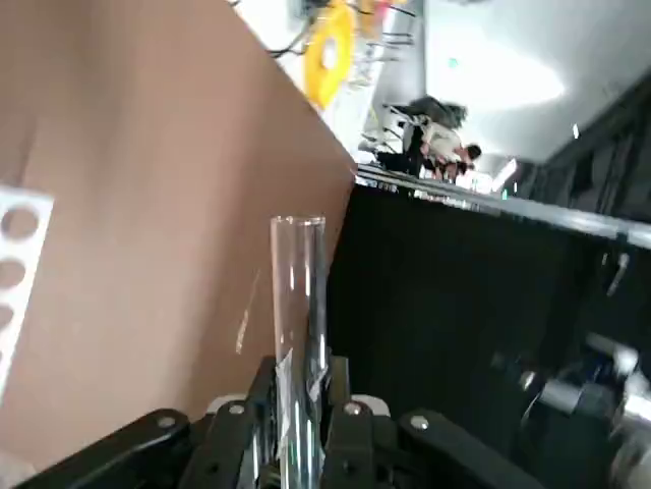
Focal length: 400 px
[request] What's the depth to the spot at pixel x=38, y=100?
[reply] It's 32.4 centimetres away.
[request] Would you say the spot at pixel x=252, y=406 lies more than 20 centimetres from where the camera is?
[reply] No.
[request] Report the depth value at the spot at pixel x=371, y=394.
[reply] Roughly 138.3 centimetres from the viewpoint.
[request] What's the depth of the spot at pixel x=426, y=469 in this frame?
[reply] The camera is 9.5 centimetres from the spot at pixel x=426, y=469.
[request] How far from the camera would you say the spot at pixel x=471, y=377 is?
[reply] Estimated at 130.9 centimetres.
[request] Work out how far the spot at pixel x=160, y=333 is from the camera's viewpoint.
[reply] Approximately 56.7 centimetres.
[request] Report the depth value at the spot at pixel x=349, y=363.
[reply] About 141.0 centimetres from the camera.
